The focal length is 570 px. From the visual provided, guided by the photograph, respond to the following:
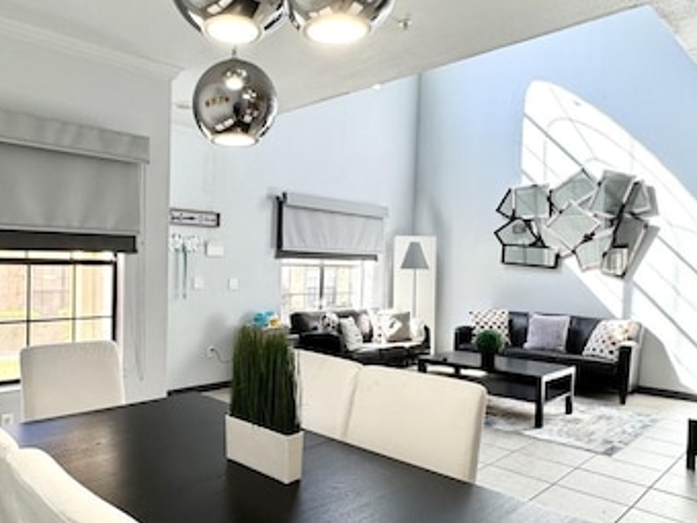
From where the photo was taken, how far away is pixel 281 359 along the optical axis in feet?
5.00

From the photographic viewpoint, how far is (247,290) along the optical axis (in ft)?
20.6

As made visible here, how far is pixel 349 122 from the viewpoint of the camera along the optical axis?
757 cm

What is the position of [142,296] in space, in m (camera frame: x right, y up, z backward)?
(-1.33, -0.23, -3.48)

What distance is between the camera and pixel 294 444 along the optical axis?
1.53 meters

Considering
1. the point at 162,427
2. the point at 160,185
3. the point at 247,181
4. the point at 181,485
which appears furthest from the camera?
the point at 247,181

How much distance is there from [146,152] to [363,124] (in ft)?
15.6

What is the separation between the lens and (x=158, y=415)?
2.09m

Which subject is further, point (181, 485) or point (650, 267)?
point (650, 267)

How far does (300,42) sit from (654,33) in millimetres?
5290

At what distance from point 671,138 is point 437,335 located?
11.6ft

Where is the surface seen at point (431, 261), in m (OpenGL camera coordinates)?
(1.07, -0.01, -8.20)

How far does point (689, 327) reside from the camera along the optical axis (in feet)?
22.0

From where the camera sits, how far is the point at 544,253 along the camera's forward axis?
7.52 metres

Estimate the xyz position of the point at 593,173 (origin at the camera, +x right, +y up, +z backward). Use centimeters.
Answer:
(277, 102, -733)

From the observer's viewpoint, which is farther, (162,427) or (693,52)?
(693,52)

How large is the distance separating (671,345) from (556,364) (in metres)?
1.42

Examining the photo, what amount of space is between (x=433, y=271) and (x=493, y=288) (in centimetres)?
80

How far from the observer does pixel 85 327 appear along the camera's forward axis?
336 cm

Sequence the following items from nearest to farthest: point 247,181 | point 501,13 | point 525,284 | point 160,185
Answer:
point 501,13 → point 160,185 → point 247,181 → point 525,284

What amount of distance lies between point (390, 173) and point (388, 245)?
1.01m

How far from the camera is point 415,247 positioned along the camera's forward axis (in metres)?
8.10

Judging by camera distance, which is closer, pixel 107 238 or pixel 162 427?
pixel 162 427
